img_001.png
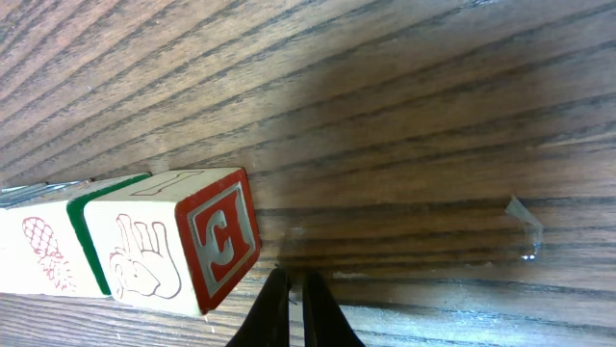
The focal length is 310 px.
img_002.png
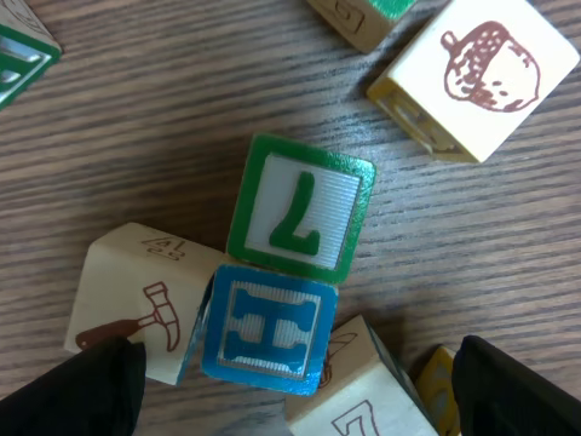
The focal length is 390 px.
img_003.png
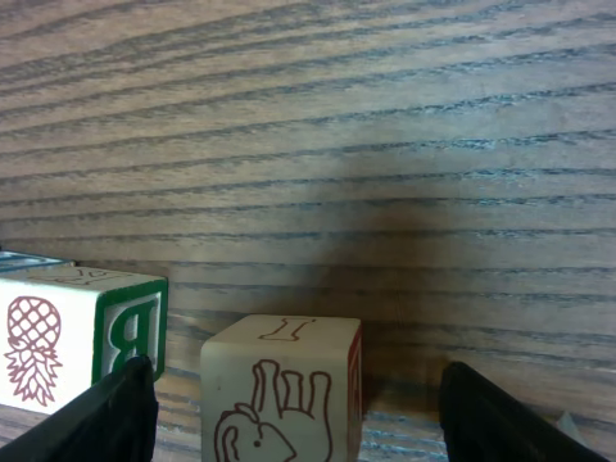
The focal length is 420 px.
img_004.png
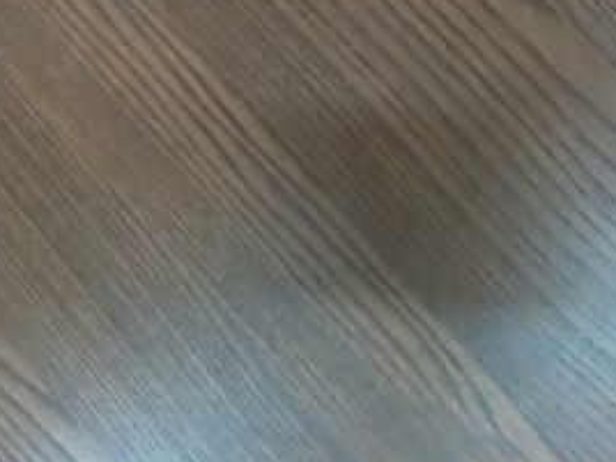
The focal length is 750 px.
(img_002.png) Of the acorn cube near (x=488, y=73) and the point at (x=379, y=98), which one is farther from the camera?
The point at (x=379, y=98)
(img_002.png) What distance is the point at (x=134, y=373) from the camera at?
3.8 inches
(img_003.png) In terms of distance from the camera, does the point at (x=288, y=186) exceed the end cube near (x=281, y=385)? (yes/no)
Yes
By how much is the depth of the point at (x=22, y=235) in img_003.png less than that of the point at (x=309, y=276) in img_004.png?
7.9 inches
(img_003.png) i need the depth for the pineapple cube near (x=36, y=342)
3.7 inches
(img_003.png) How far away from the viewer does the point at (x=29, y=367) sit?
3.7 inches
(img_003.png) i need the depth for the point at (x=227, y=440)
3.2 inches
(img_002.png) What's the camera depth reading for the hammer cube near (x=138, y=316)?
3.8 inches
